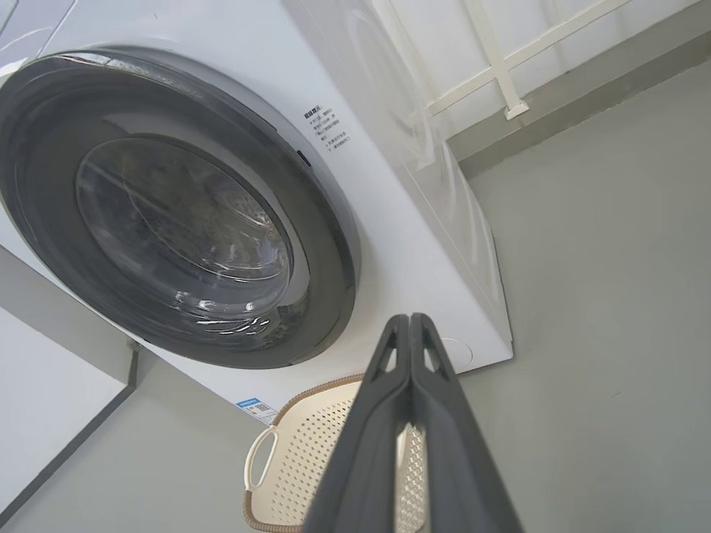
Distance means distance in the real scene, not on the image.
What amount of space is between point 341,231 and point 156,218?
32.2cm

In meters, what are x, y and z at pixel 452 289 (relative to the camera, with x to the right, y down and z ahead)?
(0.132, 0.032, 0.481)

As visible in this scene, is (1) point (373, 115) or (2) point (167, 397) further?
(2) point (167, 397)

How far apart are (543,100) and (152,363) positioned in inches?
75.32

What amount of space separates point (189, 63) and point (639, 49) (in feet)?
3.844

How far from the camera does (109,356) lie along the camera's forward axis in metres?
1.771

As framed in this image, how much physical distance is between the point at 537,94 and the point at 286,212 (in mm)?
1062

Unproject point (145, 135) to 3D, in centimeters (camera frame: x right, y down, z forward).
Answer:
(-22.3, -14.0, 40.7)

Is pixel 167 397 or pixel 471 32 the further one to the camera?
pixel 167 397

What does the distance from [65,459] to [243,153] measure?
1.839 m

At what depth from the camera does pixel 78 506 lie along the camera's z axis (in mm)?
1210

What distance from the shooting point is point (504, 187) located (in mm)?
983

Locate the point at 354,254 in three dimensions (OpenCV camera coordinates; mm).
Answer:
(-1, -14, 423)

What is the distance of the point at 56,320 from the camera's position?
163.1 centimetres

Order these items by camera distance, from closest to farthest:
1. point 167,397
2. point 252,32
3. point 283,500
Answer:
point 252,32, point 283,500, point 167,397

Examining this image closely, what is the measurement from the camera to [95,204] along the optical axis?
51.6 centimetres

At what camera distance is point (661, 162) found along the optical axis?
26.54 inches

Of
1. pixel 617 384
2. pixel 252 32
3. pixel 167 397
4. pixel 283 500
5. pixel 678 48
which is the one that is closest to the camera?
pixel 252 32

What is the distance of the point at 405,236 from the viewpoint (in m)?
0.439

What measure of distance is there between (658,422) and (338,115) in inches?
19.83

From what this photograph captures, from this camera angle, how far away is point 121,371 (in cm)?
176.3

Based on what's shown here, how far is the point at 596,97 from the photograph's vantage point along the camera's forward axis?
925mm
